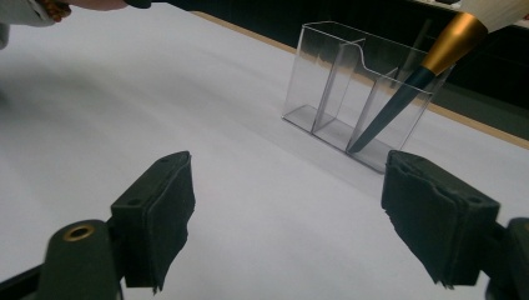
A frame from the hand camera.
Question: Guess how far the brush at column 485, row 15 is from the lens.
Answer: about 204 mm

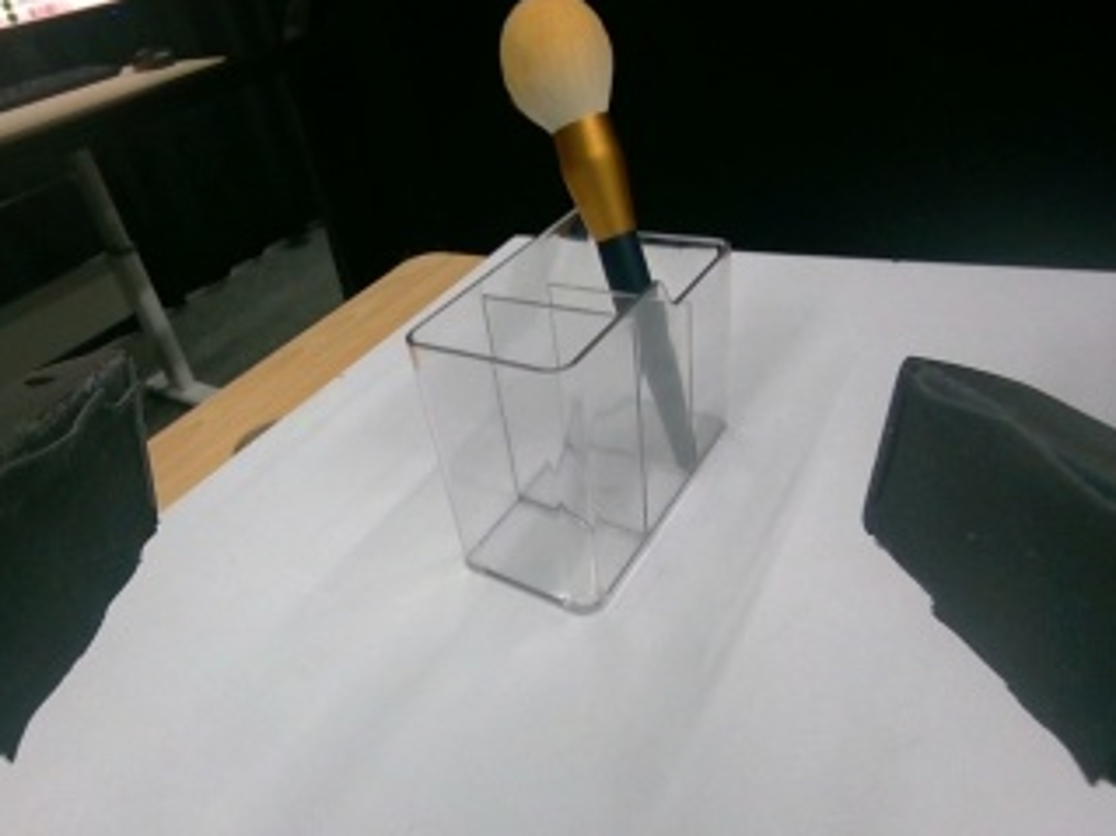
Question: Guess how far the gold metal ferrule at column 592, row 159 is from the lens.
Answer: about 292 mm

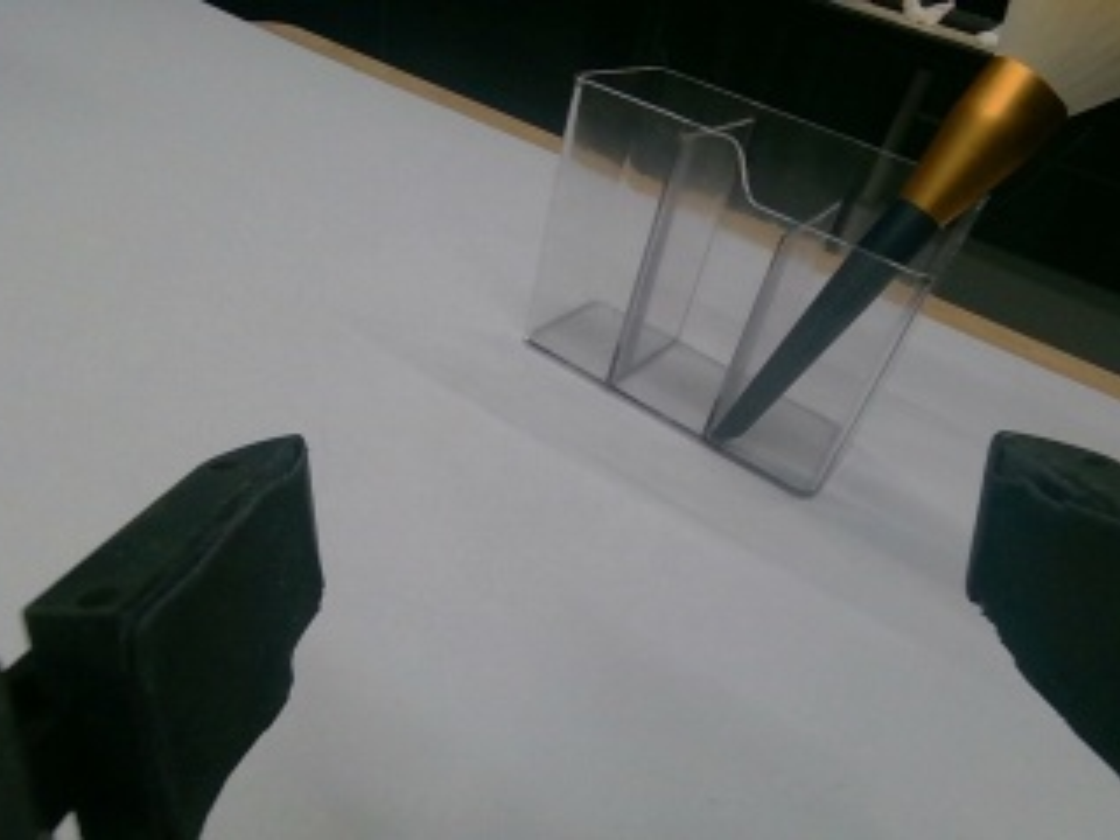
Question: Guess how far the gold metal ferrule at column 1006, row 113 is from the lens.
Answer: about 221 mm

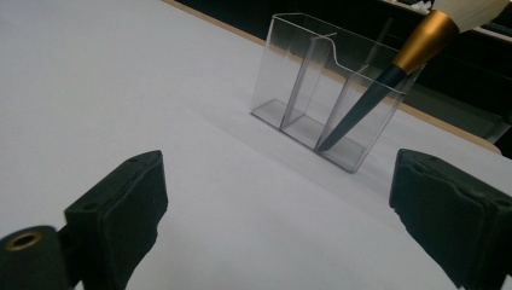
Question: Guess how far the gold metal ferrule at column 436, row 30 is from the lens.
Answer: about 201 mm

